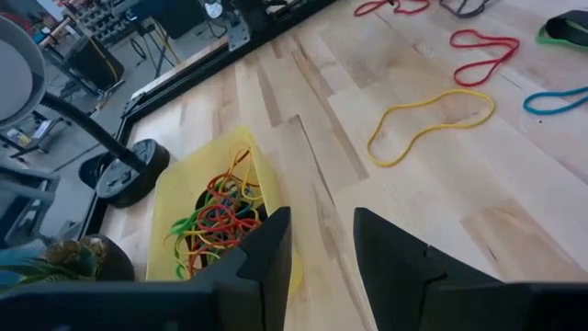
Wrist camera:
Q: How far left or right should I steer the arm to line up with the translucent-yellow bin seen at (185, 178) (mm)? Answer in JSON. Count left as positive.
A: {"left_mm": 148}
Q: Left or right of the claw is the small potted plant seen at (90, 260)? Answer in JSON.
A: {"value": "left"}
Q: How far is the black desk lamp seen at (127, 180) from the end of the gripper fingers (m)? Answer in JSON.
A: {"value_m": 0.443}
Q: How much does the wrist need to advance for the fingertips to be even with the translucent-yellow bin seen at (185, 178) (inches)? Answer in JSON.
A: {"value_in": 9.5}
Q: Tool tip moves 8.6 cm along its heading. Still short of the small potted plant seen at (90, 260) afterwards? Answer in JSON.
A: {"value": true}
